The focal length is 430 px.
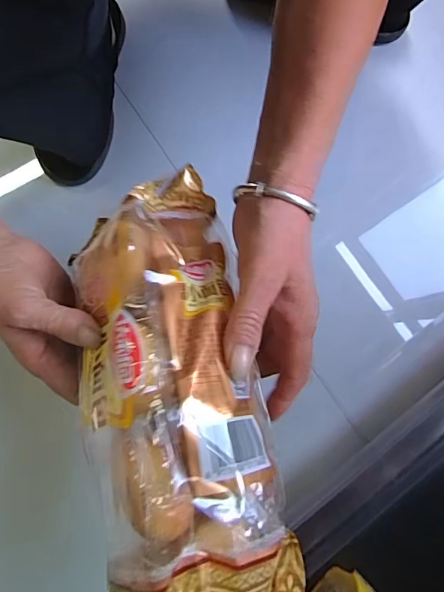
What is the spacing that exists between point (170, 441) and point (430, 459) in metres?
0.28

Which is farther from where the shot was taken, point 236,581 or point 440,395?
point 440,395

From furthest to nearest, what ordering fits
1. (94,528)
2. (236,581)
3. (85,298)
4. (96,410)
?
(94,528), (85,298), (96,410), (236,581)

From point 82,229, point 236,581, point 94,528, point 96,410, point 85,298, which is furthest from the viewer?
point 82,229

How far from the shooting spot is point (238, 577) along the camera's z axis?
23.2cm

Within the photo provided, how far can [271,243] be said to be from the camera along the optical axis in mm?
265

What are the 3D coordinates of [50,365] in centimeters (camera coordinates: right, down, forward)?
(-12.6, 4.9, 31.8)

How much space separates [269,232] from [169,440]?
0.13 meters

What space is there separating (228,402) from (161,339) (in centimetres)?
5.1

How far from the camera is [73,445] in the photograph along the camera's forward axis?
460 millimetres

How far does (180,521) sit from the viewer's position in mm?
246

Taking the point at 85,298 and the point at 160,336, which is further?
the point at 85,298

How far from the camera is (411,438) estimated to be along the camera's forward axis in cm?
43.5

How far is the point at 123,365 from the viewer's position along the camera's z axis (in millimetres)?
255

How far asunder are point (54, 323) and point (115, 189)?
27.4 cm

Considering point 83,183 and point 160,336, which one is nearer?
point 160,336

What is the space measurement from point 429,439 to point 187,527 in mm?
268

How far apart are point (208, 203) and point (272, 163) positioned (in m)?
0.07

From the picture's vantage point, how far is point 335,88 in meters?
0.28

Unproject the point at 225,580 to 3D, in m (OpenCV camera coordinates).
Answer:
(0.001, 0.134, 0.232)

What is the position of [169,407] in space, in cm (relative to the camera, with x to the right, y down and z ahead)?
(-2.9, 5.8, 24.1)

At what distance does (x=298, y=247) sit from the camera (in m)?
0.28

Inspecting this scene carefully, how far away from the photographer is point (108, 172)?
51.4 cm
